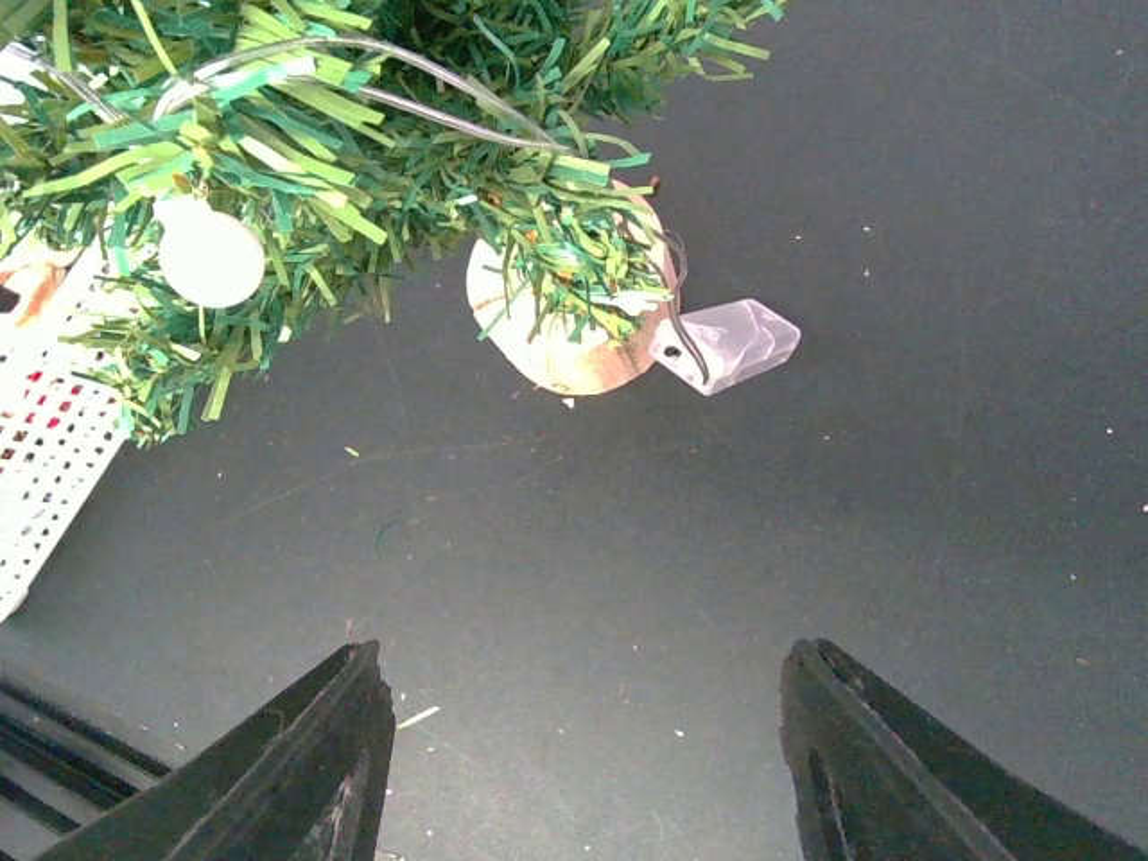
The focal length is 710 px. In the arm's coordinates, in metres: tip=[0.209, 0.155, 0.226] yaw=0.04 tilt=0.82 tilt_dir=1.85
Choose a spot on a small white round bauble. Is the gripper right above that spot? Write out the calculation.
Small white round bauble: at (212, 260)
Going straight down, the gripper lands at: (716, 675)
Gap right in the image ≈ -0.057 m
Gap up in the image ≈ 0.064 m
Image right, in the arm's axes = (cos(yaw), sin(yaw)) = (cos(0.04), sin(0.04)) = (0.999, 0.040)
Image up, in the arm's axes = (-sin(yaw), cos(yaw)) = (-0.040, 0.999)
Move = gap right * image right + gap up * image up = -0.057 * (0.999, 0.040) + 0.064 * (-0.040, 0.999) = (-0.060, 0.062) m
New position = tip + move = (0.209, 0.155) + (-0.060, 0.062) = (0.149, 0.217) m
Distance to move = sqrt((-0.060)^2 + 0.062^2) = 0.086 m
Lined up (within 0.02 m)? 0.086 >= 0.02, so no
